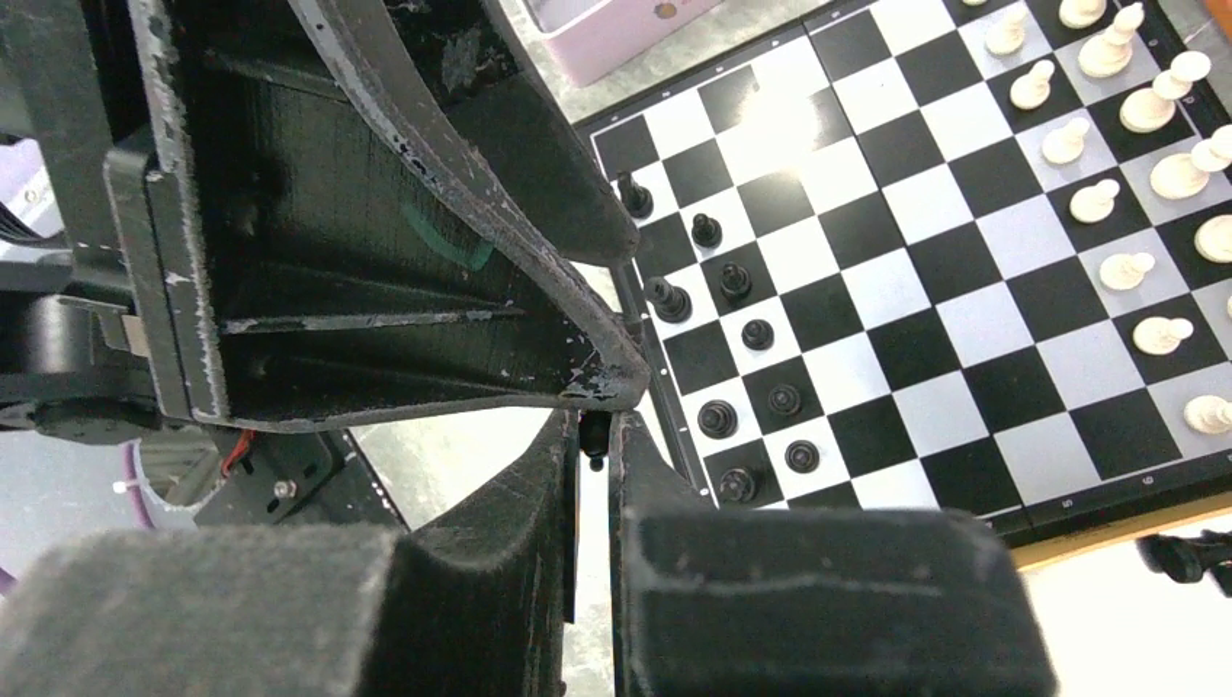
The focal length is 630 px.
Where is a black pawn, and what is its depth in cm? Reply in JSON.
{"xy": [669, 301], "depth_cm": 32.3}
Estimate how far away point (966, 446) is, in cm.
28.2
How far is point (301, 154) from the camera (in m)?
0.093
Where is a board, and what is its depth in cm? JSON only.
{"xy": [844, 141], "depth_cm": 31.8}
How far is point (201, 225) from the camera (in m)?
0.085
